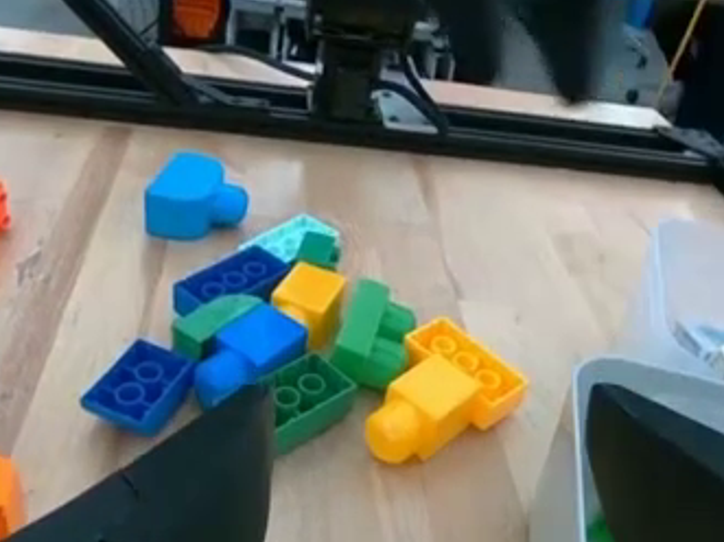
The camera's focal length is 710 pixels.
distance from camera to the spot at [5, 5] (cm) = 280.8
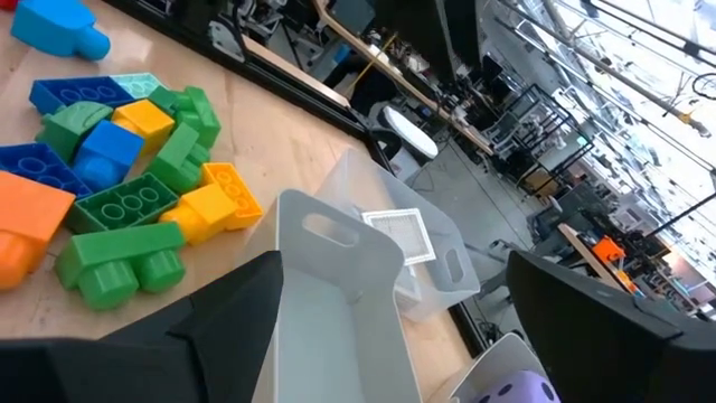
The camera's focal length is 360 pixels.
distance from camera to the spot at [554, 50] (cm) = 470.9
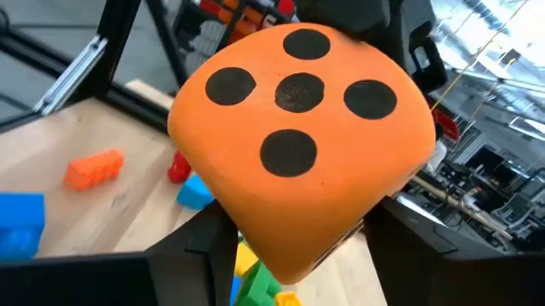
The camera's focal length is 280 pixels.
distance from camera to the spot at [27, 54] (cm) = 46.3
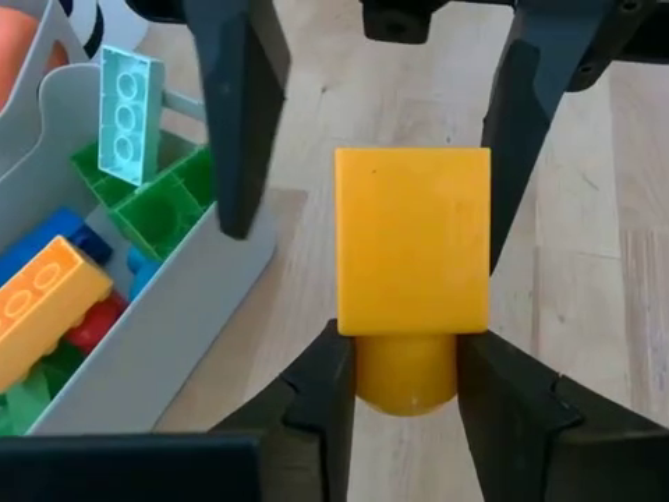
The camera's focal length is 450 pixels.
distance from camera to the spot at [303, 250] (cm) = 27.3
